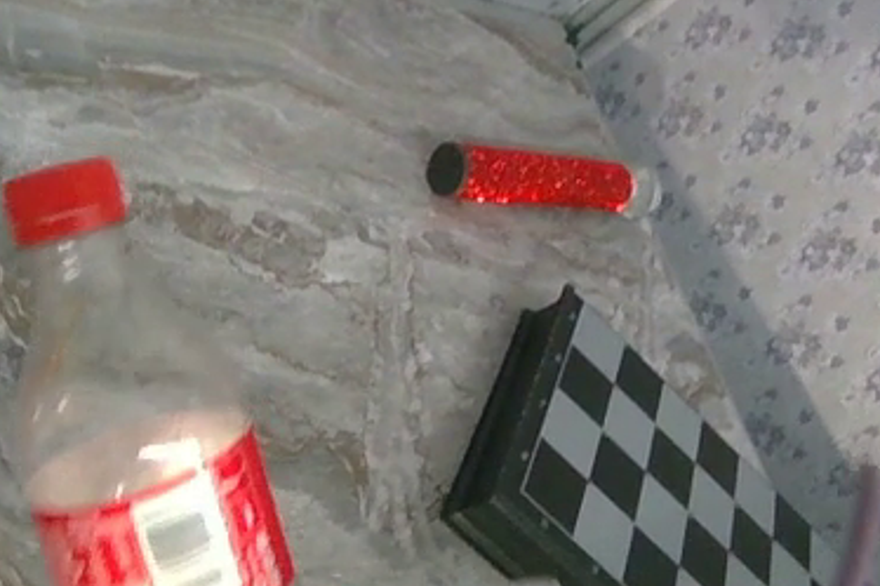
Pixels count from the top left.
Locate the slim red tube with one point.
(535,177)

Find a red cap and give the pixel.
(69,196)

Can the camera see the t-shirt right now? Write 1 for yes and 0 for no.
0

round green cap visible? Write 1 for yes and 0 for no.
0

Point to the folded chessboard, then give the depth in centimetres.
(704,502), 58.5 centimetres

